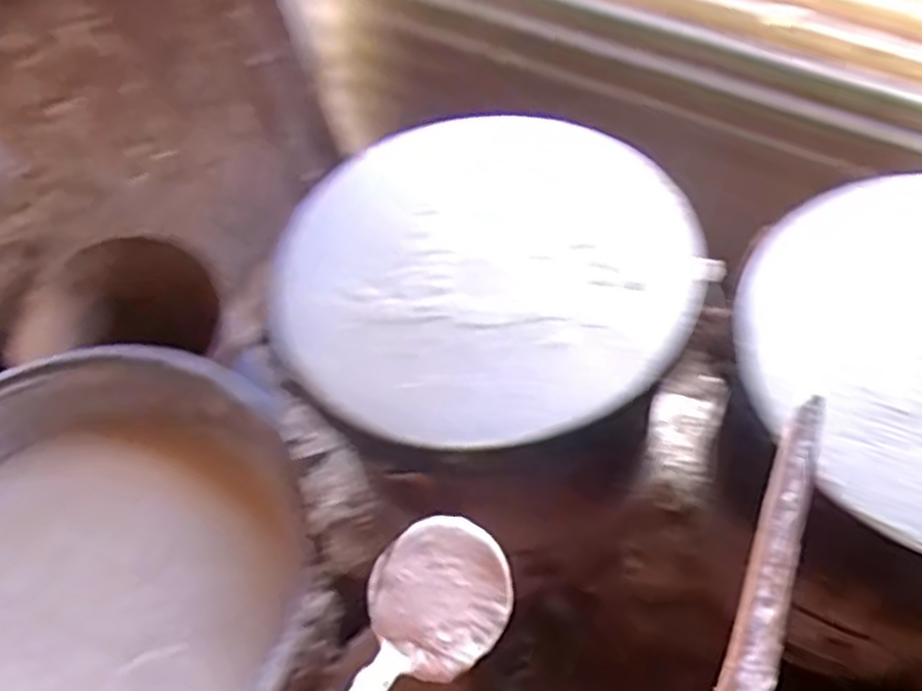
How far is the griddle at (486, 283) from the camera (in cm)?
72.3
